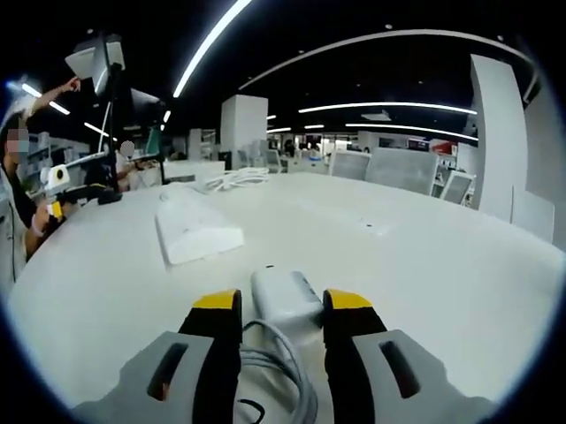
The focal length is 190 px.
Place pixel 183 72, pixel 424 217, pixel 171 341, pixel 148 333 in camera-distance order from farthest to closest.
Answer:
pixel 183 72, pixel 424 217, pixel 148 333, pixel 171 341

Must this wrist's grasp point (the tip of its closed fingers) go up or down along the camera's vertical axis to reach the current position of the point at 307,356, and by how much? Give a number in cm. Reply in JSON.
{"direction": "down", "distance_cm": 3.3}

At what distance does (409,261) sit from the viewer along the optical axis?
7.24 inches

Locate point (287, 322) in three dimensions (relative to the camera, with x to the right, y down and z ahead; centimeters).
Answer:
(0.3, 6.0, 8.8)

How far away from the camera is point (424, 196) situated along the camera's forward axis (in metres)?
0.579

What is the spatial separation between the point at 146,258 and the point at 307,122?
17.319ft

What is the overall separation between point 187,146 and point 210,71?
264.2cm

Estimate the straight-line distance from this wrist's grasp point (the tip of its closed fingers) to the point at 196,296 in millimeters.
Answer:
84

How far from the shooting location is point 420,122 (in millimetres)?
3445

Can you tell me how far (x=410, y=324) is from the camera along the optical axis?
0.098 meters

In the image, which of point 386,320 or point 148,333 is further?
point 386,320

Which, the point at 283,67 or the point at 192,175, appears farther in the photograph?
the point at 283,67

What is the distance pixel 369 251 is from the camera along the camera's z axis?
0.213 metres

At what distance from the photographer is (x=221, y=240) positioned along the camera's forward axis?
19.9 centimetres

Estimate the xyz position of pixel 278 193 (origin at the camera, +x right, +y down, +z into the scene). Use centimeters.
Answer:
(-1.1, -5.2, 52.3)

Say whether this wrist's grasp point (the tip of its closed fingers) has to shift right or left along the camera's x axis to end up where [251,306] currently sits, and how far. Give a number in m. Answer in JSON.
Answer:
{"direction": "left", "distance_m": 0.035}

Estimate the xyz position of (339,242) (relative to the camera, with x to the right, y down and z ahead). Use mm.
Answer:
(76, 41, 238)

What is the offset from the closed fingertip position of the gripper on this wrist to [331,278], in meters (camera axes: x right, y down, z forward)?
(0.035, 0.009, 0.038)

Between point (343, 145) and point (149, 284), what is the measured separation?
5.292 m

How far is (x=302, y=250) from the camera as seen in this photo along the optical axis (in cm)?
21.9

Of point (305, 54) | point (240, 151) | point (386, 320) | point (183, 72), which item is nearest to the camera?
point (386, 320)

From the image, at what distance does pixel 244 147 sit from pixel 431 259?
15.092ft

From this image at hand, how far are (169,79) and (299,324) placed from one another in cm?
479.0

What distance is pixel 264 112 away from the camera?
15.434 ft

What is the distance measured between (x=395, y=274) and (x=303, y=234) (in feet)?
0.448

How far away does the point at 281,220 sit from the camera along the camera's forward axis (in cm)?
31.3
